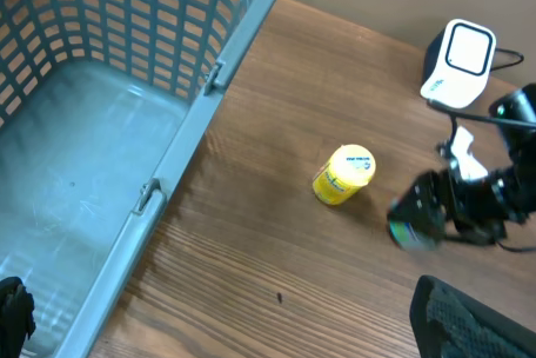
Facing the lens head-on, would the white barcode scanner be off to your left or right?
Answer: left
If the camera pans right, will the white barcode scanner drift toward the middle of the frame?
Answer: yes
